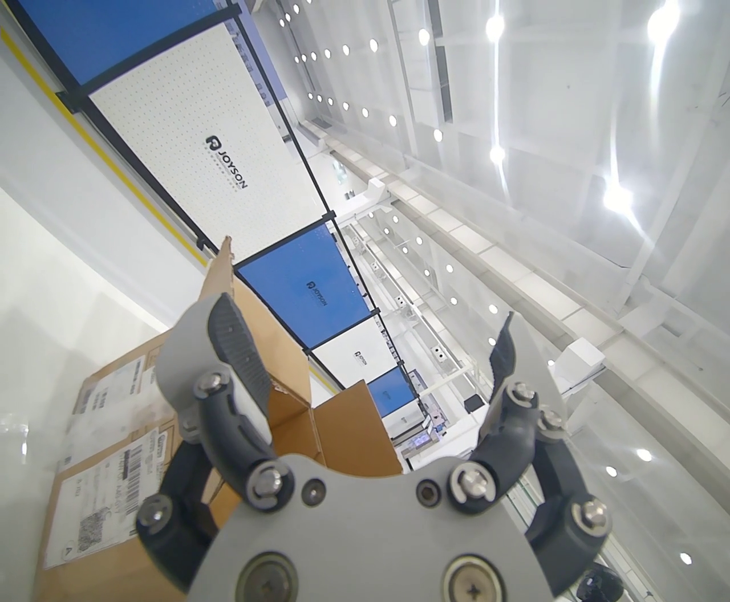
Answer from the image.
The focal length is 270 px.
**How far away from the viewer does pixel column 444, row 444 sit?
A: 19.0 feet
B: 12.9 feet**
A: 19.0 feet

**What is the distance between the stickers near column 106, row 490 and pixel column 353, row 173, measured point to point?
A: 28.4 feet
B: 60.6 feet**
A: 28.4 feet

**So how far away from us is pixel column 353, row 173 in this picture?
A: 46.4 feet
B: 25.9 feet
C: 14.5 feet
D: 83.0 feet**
B: 25.9 feet

